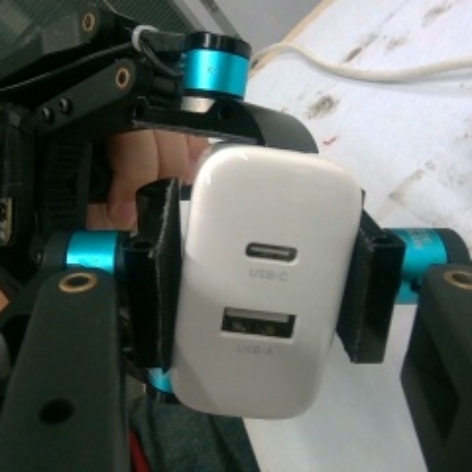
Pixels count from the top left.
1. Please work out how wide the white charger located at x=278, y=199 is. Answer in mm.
roughly 34 millimeters
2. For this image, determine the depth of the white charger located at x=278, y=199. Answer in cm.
roughly 8.8 centimeters
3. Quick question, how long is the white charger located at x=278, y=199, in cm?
roughly 6.0 centimeters
